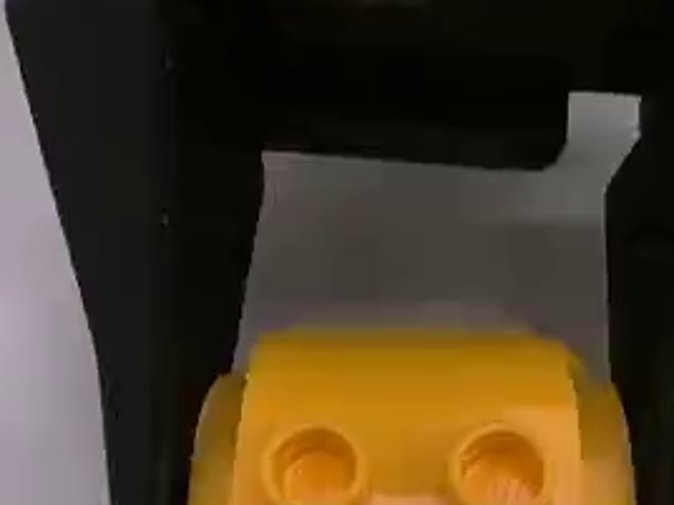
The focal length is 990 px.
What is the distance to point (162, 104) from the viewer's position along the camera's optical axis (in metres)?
0.11

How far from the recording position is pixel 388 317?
0.568ft

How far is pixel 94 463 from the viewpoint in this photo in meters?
0.16

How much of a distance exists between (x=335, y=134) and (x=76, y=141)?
0.04 meters

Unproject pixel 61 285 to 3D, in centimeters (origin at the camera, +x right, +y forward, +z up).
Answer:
(-5.0, 18.2, -0.6)

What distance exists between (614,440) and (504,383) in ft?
0.04

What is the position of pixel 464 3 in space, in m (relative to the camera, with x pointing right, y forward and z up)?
(0.014, 0.107, 0.027)

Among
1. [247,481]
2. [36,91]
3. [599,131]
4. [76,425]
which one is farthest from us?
[599,131]

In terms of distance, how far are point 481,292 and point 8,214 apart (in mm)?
92

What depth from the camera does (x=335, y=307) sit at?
0.17 meters

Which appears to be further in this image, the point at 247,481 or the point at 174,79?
the point at 174,79

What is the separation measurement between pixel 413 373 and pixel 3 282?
0.11m

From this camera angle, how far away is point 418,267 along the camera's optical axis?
0.18 metres

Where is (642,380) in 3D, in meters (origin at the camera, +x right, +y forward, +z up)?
(0.038, 0.121, -0.016)

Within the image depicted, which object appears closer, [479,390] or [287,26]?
[479,390]

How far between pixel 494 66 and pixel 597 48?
0.02m

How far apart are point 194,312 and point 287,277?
0.189ft

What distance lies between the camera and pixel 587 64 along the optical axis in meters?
0.12

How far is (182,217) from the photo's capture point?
0.382ft

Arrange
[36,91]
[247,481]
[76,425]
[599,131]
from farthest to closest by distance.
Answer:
[599,131], [76,425], [36,91], [247,481]

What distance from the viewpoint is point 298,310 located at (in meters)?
0.17

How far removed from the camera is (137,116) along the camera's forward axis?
11.1cm

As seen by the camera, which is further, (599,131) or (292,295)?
(599,131)
